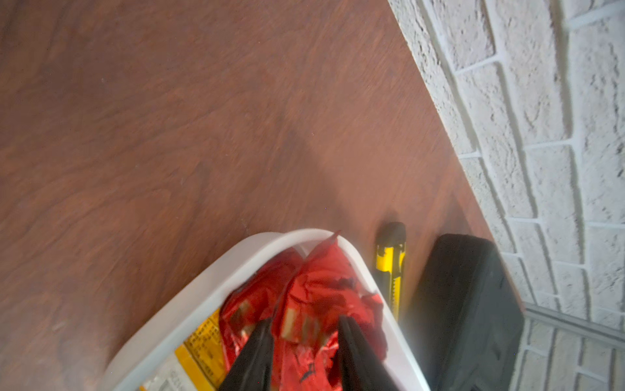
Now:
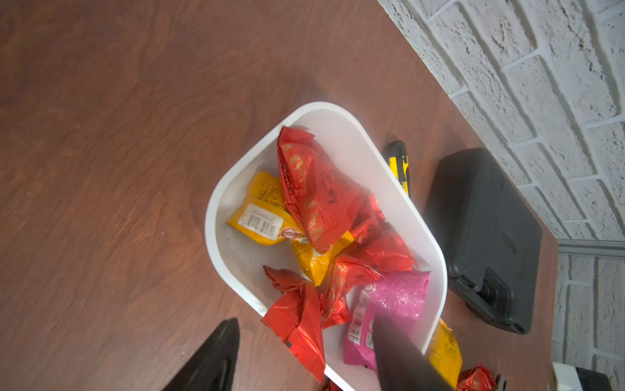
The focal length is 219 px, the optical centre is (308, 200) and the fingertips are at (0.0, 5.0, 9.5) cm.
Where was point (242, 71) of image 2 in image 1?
[191, 123]
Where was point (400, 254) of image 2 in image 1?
out of view
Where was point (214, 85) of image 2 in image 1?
[134, 146]
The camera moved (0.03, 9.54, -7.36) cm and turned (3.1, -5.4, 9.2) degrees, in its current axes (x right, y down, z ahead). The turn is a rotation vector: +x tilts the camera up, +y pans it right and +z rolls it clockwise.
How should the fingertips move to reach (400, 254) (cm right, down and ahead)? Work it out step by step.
Same point in image 1: out of view, so can't triangulate
Depth by eye ≈ 20.4 cm
Right of the camera ≈ 8.6 cm
Down from the camera ≈ 4.8 cm
Offset = (right, down, depth) - fingertips = (8.6, 4.8, 20.4) - (0.0, 5.0, 9.5) = (8.6, -0.2, 10.9) cm
Would closing now pinch that exact spot? no
